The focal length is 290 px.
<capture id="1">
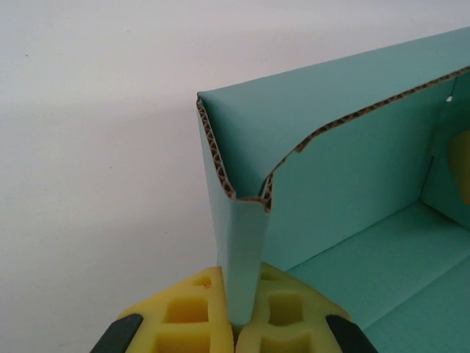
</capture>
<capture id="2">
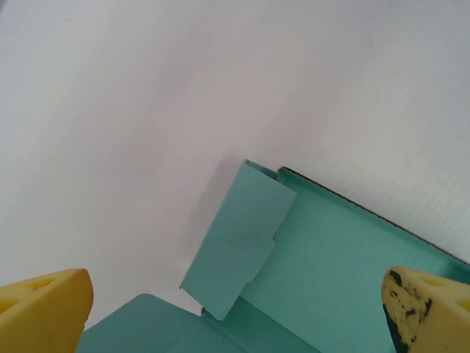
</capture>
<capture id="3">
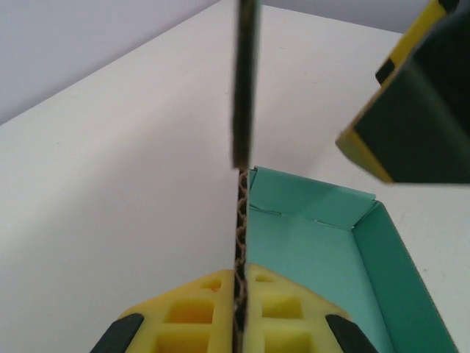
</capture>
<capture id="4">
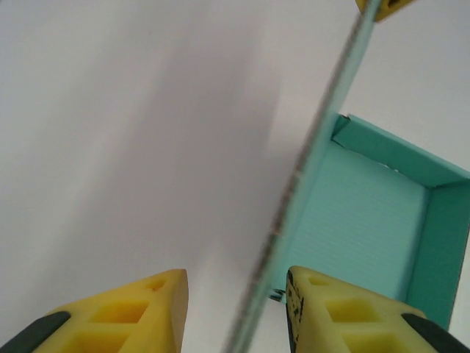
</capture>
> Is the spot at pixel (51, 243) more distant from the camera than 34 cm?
No.
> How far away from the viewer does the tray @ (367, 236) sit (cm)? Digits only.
25.8
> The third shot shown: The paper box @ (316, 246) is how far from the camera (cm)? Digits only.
24.7
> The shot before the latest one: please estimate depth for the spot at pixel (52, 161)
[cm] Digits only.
34.4
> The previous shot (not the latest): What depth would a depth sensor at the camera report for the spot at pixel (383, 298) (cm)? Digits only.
21.7
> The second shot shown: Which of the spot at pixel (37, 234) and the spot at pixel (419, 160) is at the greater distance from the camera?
spot at pixel (37, 234)
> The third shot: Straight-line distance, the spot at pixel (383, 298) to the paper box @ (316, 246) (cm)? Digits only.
6.2
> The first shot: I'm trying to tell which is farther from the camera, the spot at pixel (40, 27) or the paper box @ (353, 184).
spot at pixel (40, 27)
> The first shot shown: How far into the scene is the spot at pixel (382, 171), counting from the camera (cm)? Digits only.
14.7
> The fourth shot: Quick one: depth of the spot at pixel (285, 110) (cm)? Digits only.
31.6
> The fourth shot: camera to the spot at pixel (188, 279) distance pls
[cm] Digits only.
24.8
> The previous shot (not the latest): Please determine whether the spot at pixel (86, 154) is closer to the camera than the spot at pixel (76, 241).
No.
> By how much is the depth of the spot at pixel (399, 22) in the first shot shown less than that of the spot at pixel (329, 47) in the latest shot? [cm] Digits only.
6.0
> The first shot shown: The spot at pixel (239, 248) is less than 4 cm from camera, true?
No.
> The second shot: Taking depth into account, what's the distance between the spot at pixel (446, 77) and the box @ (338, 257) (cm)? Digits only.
14.1
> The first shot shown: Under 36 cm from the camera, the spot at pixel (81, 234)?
Yes.
